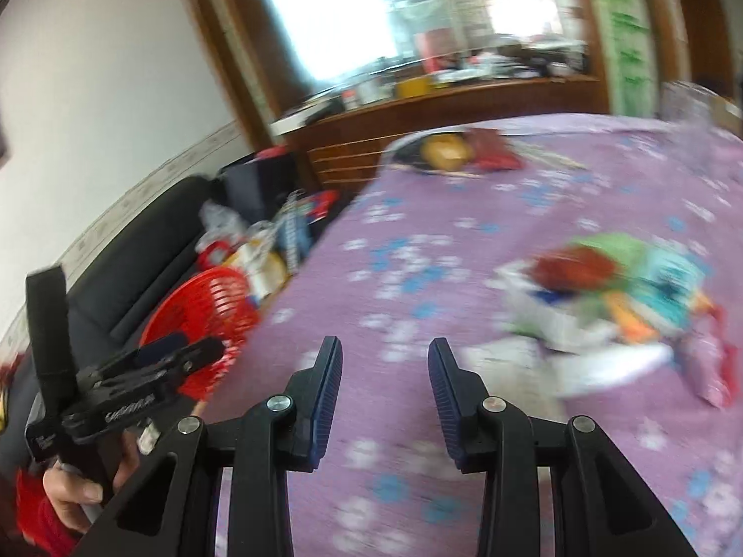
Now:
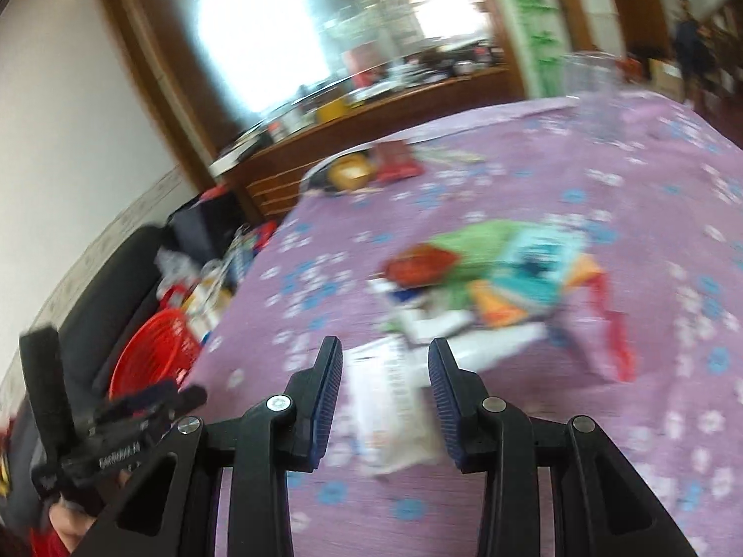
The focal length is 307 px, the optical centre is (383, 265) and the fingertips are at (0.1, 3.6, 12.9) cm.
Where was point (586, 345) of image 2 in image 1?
[702, 372]
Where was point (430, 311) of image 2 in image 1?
[578, 317]
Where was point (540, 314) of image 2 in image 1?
[670, 336]
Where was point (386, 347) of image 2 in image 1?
[516, 349]
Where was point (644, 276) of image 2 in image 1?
[733, 315]
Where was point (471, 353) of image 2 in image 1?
[606, 366]
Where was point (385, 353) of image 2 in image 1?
[515, 356]
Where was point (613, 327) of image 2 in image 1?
[725, 358]
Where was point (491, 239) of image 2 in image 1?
[628, 253]
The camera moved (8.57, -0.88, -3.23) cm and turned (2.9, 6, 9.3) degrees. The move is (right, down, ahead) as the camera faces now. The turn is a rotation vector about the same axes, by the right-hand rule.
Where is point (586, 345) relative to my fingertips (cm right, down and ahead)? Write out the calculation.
Match in image 1: (702, 372)
Lens distortion: too large to triangulate
Depth ~ 15.9 cm
Right of the camera ~ 12.9 cm
Down from the camera ~ 5.1 cm
Offset = (right, down, depth) - fingertips = (12.9, 5.1, 15.9) - (0.1, 3.6, 12.9) = (12.8, 1.5, 3.0) cm
Is that point where the fingertips would close? no
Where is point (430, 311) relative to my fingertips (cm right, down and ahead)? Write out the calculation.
Match in image 1: (578, 317)
Lens distortion: too large to triangulate
Depth ~ 22.4 cm
Right of the camera = (x - centre x) * depth / focal length = (430 - 383) * 22.4 / 307 = 3.4 cm
Down from the camera = (y - centre y) * depth / focal length = (311 - 265) * 22.4 / 307 = 3.4 cm
Offset = (right, down, depth) - fingertips = (3.4, 3.4, 22.4) - (0.1, 3.6, 12.9) = (3.3, -0.2, 9.5) cm
Is that point where the fingertips would close? no
